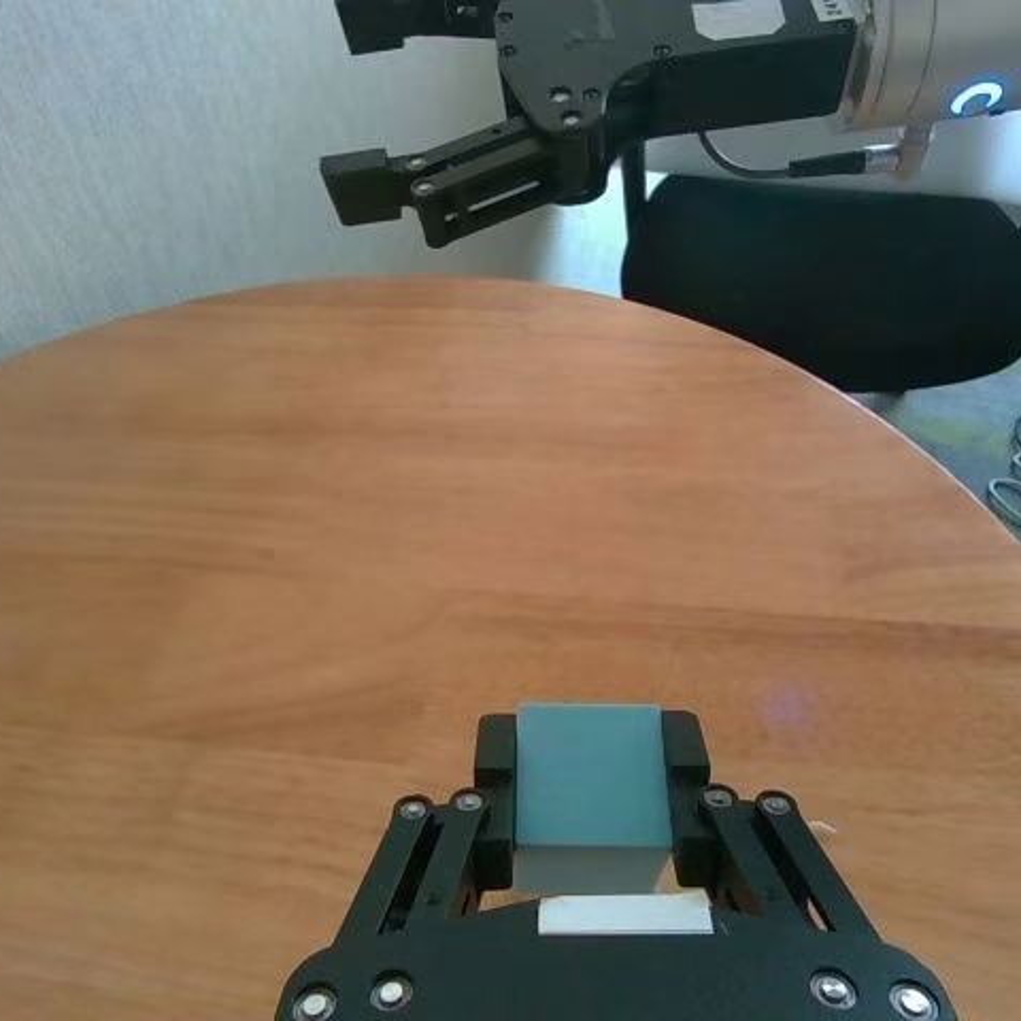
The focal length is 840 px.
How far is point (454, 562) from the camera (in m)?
0.335
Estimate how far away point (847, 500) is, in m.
0.350
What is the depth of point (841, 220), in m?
1.191
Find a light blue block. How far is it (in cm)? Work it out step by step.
Location: (592, 828)
Edge pixels: (517, 798), (666, 798)
Size in the image = 666 - 517 = 149 px
Physical size: about 2.8 cm
Distance = focal length * physical size / size in the image = 840 * 2.8 / 149 = 15.8 cm
